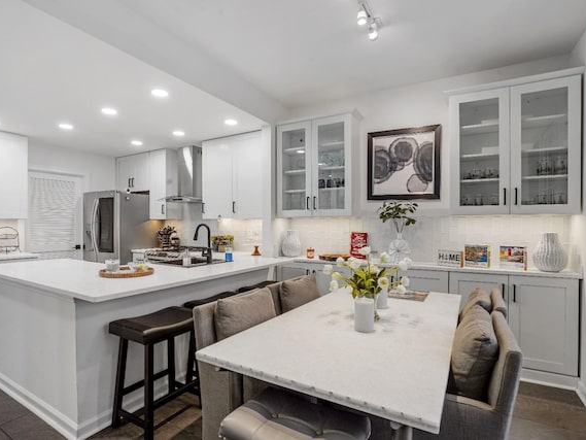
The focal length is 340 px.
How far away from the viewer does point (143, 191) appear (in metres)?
5.60

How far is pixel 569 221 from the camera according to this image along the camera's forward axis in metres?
3.25

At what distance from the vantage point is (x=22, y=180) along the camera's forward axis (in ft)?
14.8

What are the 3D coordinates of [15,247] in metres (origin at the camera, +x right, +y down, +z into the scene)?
(-3.90, 0.39, 4.65)

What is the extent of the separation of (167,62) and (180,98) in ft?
1.81

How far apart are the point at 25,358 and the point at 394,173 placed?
3.79 metres

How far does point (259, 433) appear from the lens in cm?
128

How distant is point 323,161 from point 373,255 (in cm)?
127

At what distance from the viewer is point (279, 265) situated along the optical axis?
404 cm

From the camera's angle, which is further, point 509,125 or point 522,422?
point 509,125

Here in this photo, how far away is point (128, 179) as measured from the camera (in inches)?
230

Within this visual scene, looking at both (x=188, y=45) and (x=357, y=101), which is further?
(x=357, y=101)

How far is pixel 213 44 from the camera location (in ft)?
9.59

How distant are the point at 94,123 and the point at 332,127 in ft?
9.45

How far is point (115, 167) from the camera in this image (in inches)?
239

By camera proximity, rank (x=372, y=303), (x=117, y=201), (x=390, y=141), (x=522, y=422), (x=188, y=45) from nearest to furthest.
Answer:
(x=372, y=303) < (x=522, y=422) < (x=188, y=45) < (x=390, y=141) < (x=117, y=201)

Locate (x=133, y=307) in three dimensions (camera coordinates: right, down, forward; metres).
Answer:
(-1.12, 0.61, 2.35)

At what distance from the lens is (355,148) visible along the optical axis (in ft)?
13.3

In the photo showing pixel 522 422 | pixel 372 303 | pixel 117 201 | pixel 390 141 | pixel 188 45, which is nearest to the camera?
pixel 372 303

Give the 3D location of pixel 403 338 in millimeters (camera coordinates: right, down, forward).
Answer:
(549, 591, 1708)

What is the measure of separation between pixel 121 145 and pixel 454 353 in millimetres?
5306

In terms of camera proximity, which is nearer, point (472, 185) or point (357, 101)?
point (472, 185)

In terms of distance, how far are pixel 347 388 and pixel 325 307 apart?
1.12m
